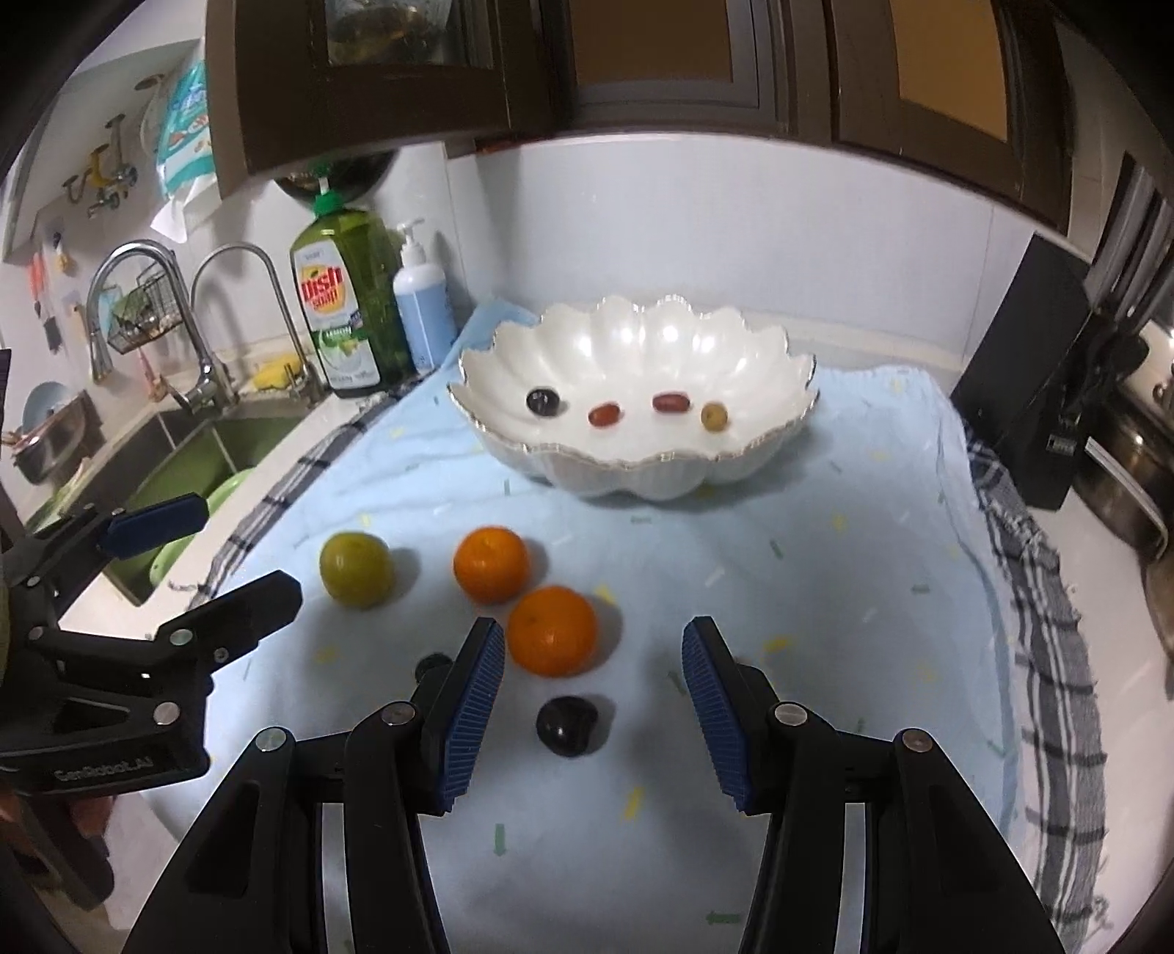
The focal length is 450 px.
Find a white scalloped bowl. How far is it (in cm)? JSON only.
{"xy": [621, 352], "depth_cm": 43.9}
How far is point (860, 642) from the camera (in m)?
0.210
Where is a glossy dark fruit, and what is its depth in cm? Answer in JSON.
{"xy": [564, 723], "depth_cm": 18.1}
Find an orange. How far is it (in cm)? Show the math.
Position in the image: (552, 624)
Edges: (551, 586), (551, 676)
Size in pixels = 676 - 586 = 90 px
Real size: about 4.4 cm
Distance from the camera = focal length * real size / size in pixels = 450 * 4.4 / 90 = 22.0 cm
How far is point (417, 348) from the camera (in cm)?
46.8
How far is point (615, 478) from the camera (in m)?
0.256
